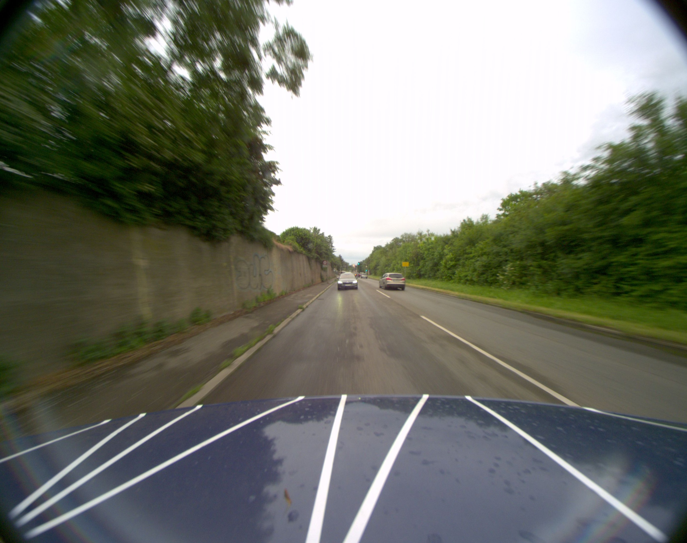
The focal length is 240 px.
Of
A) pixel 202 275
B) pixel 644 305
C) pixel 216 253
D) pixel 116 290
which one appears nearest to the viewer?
pixel 116 290

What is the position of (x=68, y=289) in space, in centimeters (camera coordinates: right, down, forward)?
(-416, 23, 363)

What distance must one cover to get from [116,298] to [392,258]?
59.2m

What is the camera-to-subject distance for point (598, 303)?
9.94 m

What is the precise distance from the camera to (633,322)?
7.52 metres

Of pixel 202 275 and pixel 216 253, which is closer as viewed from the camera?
pixel 202 275

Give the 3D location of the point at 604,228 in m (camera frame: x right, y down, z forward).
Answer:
(11.01, -1.95, 10.22)

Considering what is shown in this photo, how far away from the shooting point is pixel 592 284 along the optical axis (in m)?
11.0

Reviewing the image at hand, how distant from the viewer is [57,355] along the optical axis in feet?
11.2

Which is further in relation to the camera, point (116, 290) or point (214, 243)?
point (214, 243)

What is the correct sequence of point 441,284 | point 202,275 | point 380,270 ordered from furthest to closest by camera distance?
1. point 380,270
2. point 441,284
3. point 202,275

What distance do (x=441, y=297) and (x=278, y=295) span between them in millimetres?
10408

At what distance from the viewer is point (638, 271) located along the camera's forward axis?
30.0 ft

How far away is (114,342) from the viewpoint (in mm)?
4120

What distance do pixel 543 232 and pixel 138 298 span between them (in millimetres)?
18353

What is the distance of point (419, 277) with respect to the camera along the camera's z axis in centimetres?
3538

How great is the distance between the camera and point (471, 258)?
21.7 metres

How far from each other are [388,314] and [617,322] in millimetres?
7352

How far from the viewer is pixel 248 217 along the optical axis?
9.79 m

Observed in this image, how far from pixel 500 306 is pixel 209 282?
470 inches

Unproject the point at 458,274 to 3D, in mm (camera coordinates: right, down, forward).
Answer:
(10584, -14, 22409)

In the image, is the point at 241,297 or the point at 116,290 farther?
the point at 241,297

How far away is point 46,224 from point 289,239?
19748 millimetres
